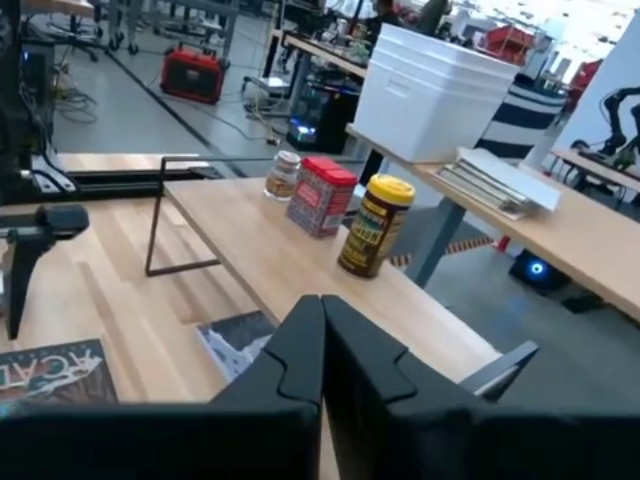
[request] Along the viewing direction, how far away is pixel (234, 242)?
[reply] 1.5 ft
[request] Which of pixel (622, 204) or pixel (242, 108) is the shorter distance from the camera?
[reply] pixel (622, 204)
[request] depth of pixel (394, 314)
[reply] 1.5 ft
